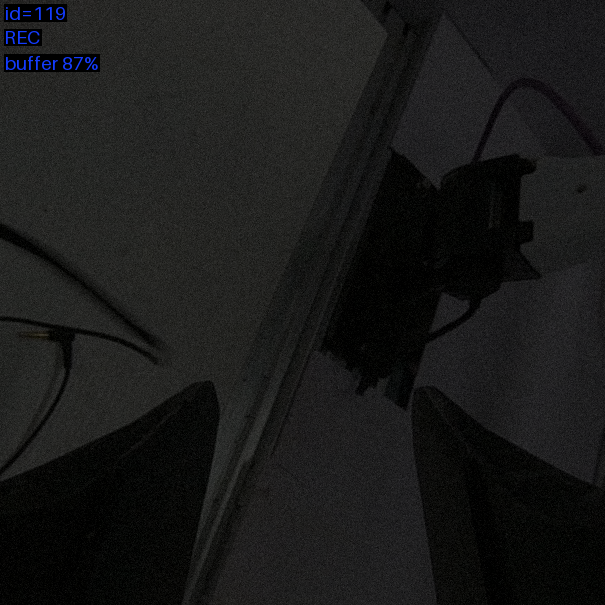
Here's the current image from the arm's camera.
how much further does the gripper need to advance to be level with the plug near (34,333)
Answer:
10.7cm
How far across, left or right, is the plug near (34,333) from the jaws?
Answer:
15.9cm left
